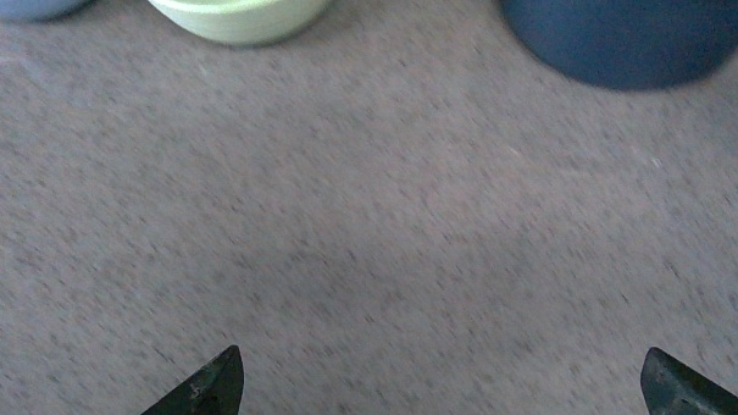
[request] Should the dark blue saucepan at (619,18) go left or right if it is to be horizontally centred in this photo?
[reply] left
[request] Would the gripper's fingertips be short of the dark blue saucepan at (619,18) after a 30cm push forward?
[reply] nope
